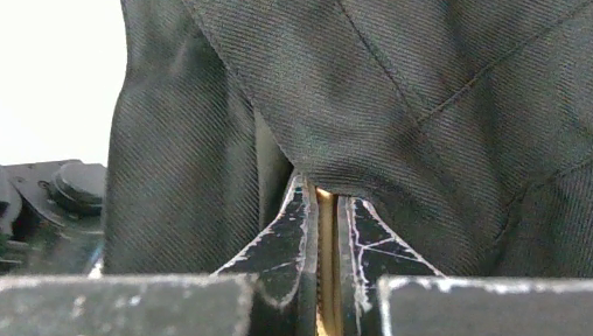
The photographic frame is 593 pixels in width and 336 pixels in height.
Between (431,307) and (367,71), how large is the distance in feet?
0.355

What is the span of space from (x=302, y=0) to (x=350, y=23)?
1.5cm

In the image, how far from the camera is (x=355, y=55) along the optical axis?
0.444 ft

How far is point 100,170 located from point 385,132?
250mm

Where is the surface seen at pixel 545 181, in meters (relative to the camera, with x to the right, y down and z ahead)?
(0.074, 0.004, 0.145)

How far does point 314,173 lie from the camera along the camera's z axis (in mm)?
130

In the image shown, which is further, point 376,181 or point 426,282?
point 376,181

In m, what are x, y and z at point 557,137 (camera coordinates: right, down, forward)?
(0.078, -0.009, 0.143)

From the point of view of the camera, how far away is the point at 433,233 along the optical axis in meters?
0.136

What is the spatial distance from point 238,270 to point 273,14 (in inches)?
2.98

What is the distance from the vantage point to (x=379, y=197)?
13.3cm

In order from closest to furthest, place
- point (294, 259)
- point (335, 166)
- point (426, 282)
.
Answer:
1. point (426, 282)
2. point (294, 259)
3. point (335, 166)

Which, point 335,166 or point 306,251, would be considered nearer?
point 306,251

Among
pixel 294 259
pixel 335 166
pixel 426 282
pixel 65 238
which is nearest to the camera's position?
pixel 426 282

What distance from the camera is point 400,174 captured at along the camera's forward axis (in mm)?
130

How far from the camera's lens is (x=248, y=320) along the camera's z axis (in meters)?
0.036

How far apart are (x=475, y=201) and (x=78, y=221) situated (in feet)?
0.804

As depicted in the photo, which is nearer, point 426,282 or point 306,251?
point 426,282

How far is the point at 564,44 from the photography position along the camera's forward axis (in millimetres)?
142

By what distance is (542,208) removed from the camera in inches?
5.71

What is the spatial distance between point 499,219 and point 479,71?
44mm

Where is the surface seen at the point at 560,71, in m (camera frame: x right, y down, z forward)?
(0.079, -0.029, 0.142)

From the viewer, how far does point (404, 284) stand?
0.115 feet
